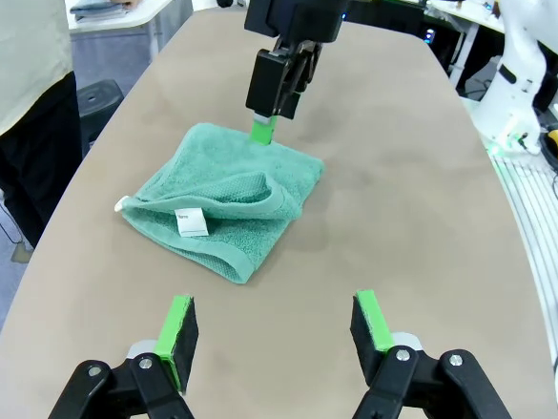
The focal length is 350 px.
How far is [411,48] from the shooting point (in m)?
0.72

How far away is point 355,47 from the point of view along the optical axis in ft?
2.25

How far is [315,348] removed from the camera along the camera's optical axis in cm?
29.0

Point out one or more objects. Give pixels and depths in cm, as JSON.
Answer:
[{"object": "pale cloth", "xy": [98, 7], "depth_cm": 72.7}, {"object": "towel", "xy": [238, 198], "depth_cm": 37.6}]

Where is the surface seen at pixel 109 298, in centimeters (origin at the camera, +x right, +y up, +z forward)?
(-16.5, -8.6, 30.1)

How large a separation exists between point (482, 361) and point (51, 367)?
1.371 ft

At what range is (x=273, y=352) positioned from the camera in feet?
0.94

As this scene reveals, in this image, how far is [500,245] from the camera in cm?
37.6

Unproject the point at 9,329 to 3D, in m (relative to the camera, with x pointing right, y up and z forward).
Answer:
(-0.276, -0.123, 0.262)

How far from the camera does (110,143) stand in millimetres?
439

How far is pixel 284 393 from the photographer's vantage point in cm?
26.3

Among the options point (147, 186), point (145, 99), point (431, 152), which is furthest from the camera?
point (145, 99)

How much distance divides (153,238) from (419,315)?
28.4cm

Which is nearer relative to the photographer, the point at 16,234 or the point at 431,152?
the point at 431,152

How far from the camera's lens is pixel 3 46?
1.373 ft

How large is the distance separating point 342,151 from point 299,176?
0.288ft

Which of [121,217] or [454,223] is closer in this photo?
[121,217]

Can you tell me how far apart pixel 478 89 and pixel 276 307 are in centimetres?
277.2
